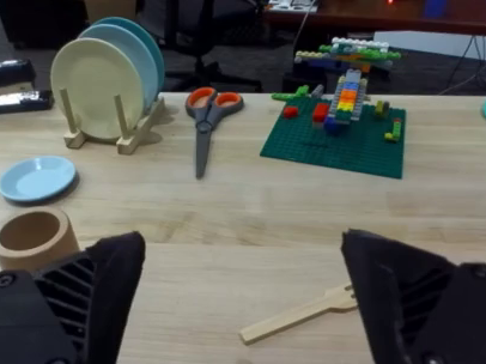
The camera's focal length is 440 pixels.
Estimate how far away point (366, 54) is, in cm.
48.8
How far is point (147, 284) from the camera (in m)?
0.369
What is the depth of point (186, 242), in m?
0.407
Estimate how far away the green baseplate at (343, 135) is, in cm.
53.2
